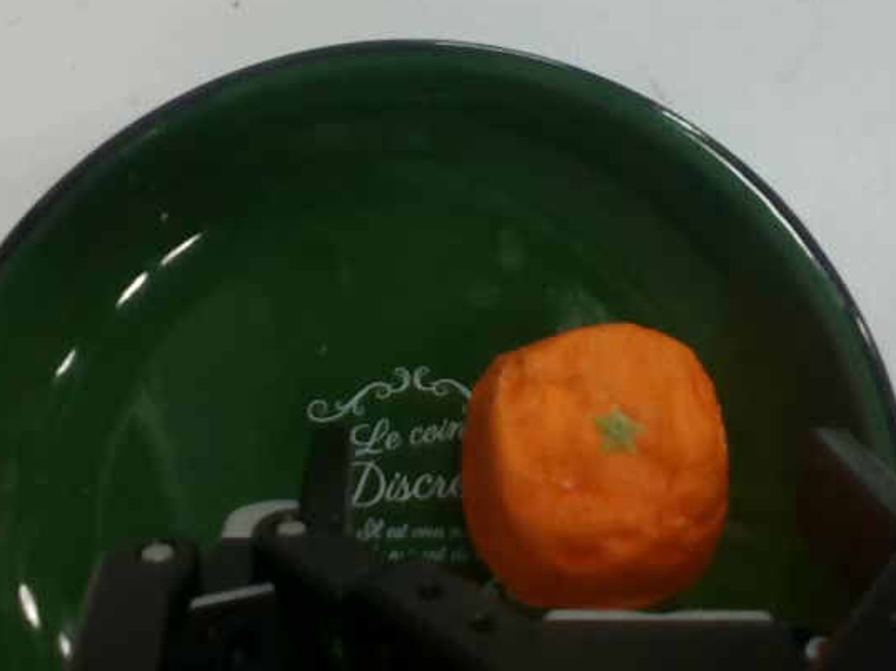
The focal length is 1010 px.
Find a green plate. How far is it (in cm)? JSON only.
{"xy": [209, 373], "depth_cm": 26.3}
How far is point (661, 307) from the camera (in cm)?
25.8
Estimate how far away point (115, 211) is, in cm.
25.6
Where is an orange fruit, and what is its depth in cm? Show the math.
Pixel: (596, 461)
Edges: (463, 465), (728, 465)
Apparent span = 728 - 463 = 265 px
Actual span: about 5.9 cm
Depth = focal length * actual span / apparent span = 1010 * 5.9 / 265 = 22.5 cm
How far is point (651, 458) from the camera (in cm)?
21.3
